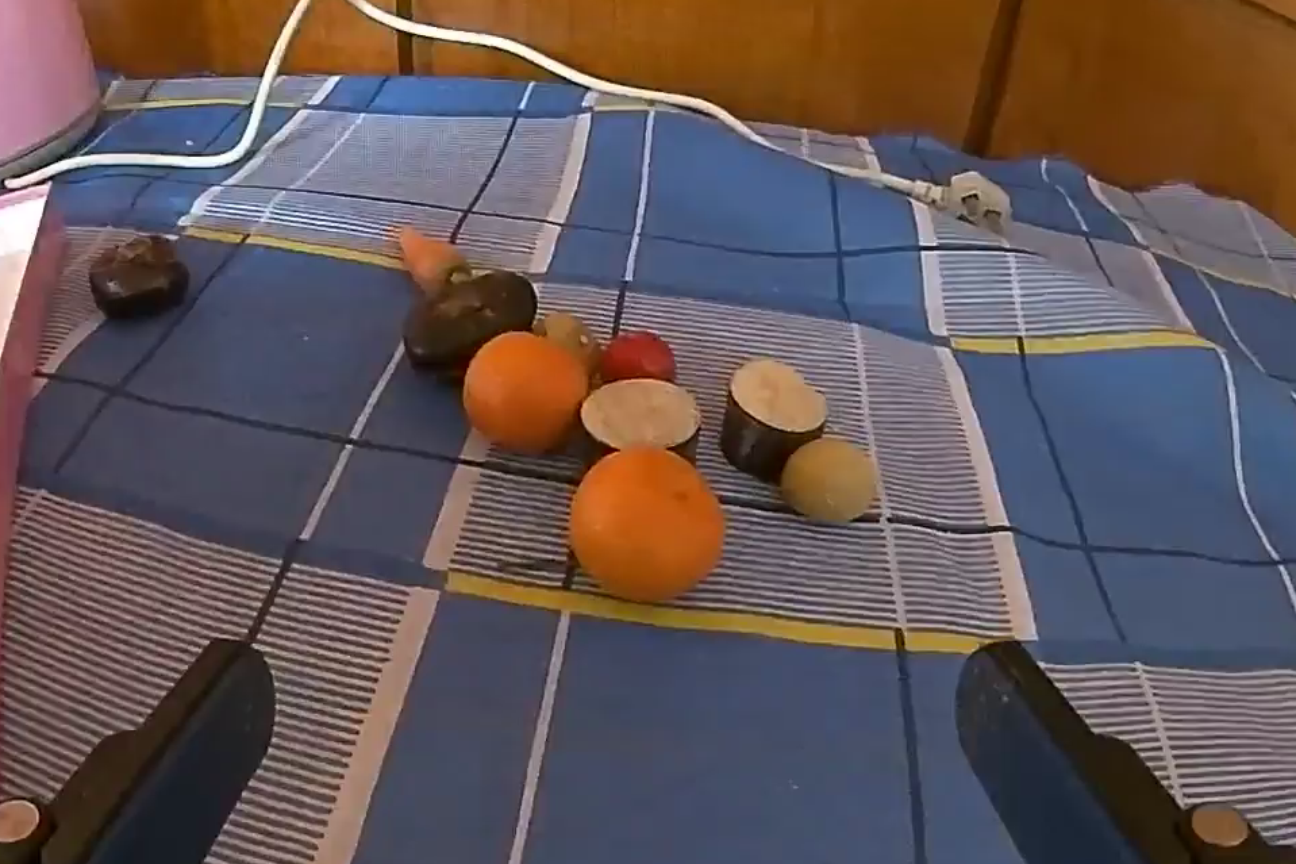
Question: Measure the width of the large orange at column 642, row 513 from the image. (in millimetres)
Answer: Looks like 38 millimeters.

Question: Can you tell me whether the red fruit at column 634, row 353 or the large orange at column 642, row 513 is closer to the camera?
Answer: I'd say the large orange.

